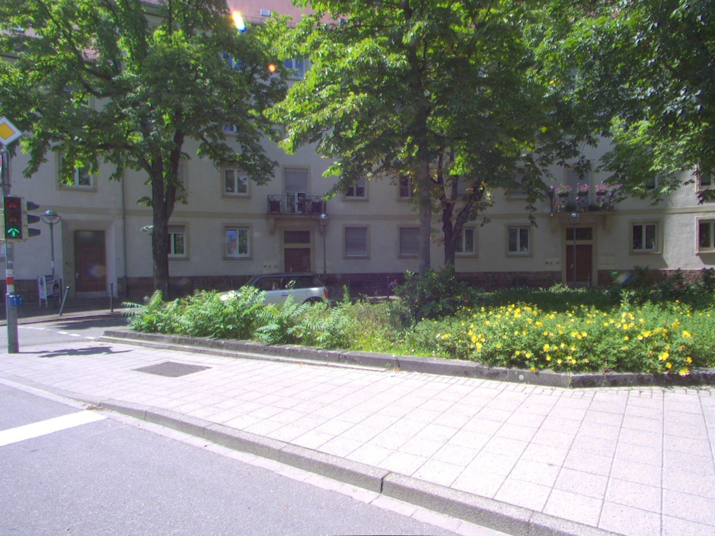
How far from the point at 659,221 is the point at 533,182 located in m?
8.23

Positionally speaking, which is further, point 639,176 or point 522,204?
point 522,204

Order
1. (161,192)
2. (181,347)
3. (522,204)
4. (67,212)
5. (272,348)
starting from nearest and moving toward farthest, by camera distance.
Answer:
(272,348) < (181,347) < (161,192) < (67,212) < (522,204)

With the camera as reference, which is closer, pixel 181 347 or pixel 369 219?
pixel 181 347

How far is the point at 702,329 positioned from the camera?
511 centimetres

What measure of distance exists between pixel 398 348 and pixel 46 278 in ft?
55.0

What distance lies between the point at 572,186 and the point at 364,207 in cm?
1138

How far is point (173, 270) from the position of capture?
22.0 m

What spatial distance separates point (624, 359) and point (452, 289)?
139 inches

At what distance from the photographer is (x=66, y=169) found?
1660 centimetres

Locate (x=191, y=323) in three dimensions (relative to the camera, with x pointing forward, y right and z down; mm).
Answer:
(8951, -3292, 1066)

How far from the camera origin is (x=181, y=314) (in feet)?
32.8

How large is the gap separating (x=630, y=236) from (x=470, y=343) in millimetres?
21096

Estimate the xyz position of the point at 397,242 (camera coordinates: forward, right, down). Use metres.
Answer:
(24.15, 2.20, -1.36)

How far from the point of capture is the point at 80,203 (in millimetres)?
20483

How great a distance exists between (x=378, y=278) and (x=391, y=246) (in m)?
1.86

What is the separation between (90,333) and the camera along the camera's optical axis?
1150 cm

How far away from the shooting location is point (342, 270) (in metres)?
24.0

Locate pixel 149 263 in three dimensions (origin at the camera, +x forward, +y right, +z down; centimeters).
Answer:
(2160, -989, -21)

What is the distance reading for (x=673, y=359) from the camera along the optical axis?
4571 mm

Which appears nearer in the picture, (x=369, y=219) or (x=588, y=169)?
(x=588, y=169)

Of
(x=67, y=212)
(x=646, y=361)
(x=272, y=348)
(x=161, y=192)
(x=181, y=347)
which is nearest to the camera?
(x=646, y=361)

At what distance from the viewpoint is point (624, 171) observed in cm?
1807
